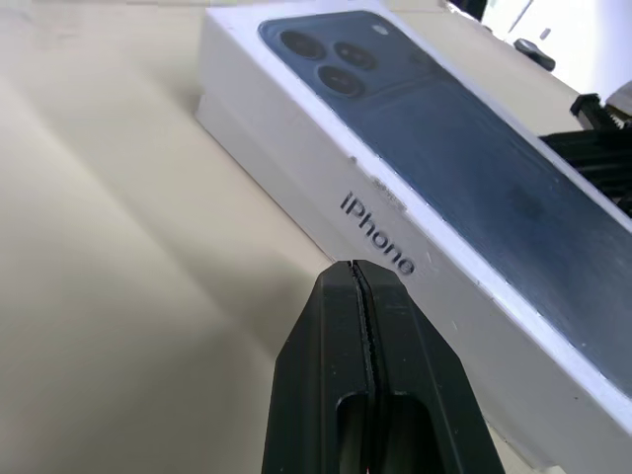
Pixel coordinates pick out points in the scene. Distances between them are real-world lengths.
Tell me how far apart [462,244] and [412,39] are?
107mm

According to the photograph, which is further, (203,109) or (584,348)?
(203,109)

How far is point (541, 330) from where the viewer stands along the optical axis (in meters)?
0.095

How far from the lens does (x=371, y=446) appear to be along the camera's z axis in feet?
0.202

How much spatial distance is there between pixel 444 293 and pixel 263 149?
0.236ft

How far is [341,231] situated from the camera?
120 millimetres

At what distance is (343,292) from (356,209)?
4.0 cm

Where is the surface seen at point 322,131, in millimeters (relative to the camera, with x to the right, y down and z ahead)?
(2, -29, 106)

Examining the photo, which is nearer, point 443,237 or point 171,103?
point 443,237

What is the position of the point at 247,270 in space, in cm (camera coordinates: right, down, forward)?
(-2.1, 0.9, 11.5)

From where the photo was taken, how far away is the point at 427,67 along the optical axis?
0.506 feet

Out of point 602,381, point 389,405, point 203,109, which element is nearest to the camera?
point 389,405

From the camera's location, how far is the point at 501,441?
0.378 feet

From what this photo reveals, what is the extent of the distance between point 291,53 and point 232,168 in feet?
0.142

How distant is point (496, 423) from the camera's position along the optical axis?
0.374 ft

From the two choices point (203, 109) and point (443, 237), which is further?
point (203, 109)

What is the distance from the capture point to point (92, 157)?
0.117m

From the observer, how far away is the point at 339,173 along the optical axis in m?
0.109

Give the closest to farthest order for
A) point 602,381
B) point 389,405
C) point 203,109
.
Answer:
point 389,405 < point 602,381 < point 203,109

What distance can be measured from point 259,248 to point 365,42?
0.088 meters

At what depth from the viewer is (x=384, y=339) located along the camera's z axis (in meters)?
0.064

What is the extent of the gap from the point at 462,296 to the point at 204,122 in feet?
0.348

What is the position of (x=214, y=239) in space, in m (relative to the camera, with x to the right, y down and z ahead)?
(-0.031, 0.000, 0.117)
